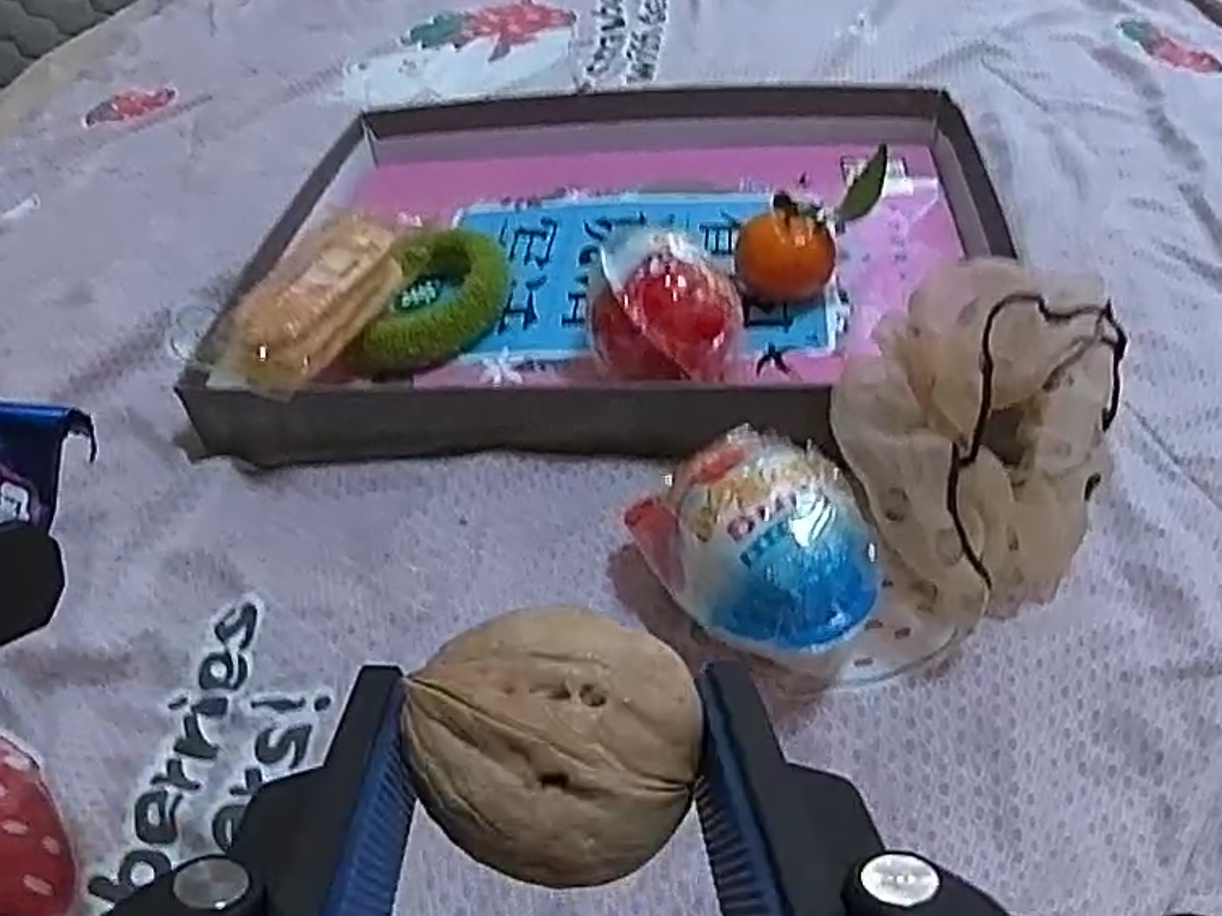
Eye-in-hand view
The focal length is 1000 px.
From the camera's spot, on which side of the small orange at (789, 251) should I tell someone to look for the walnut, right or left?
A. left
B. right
A
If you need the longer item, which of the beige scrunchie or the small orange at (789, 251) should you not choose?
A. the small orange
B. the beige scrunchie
A
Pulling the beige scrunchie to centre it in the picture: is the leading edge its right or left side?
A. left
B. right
A
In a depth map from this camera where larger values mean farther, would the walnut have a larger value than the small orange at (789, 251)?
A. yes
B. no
B
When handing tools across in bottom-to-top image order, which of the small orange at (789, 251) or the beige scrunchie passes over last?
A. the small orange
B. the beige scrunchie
A
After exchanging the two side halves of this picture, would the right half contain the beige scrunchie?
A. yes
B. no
B
